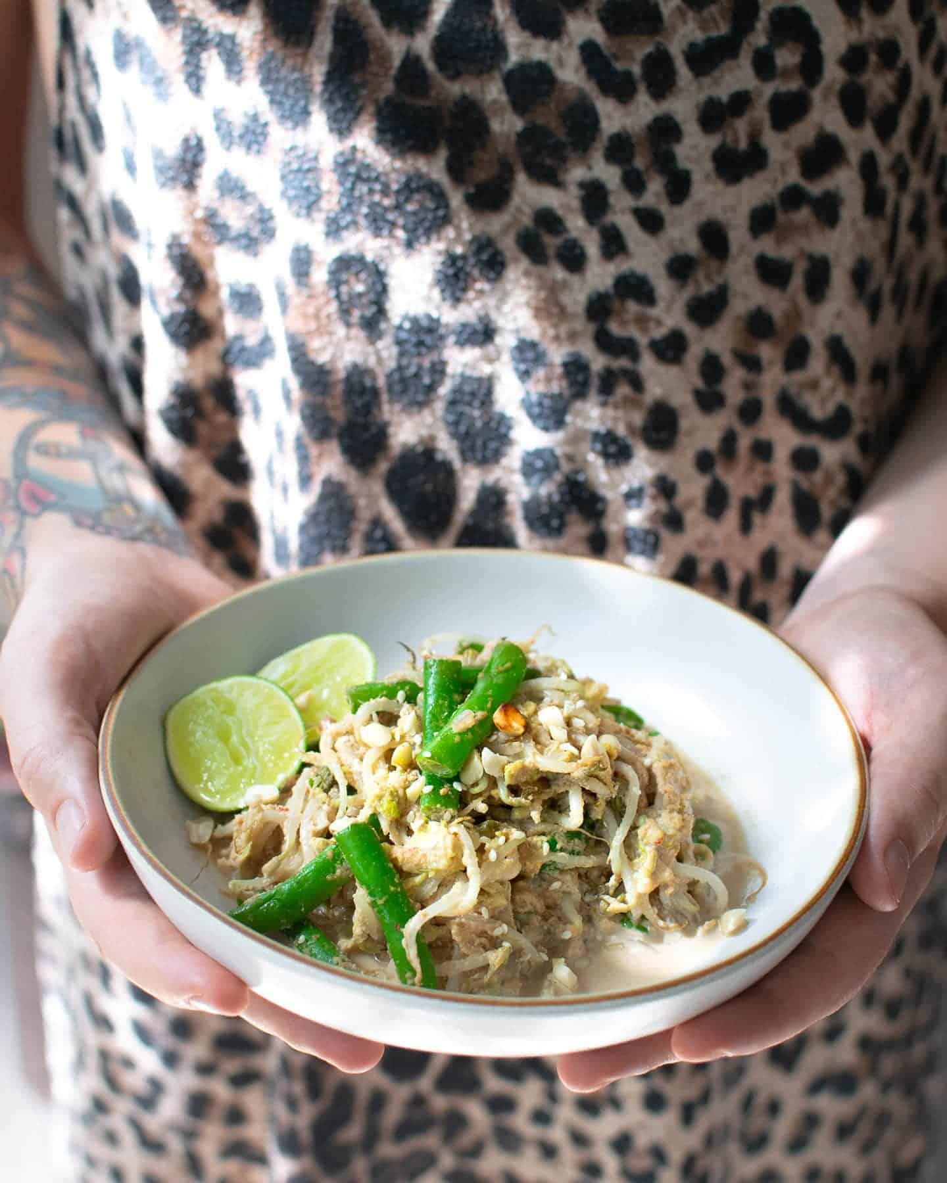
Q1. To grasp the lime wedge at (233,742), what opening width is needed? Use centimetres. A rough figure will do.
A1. 4 cm

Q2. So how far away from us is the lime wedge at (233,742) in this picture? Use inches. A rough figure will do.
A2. 19 in

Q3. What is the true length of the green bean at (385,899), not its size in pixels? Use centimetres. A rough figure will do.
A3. 5 cm

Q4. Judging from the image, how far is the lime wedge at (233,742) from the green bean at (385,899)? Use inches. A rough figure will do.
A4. 3 in

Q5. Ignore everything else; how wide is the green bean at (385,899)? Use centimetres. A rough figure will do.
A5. 1 cm

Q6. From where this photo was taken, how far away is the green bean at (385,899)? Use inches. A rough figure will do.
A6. 17 in

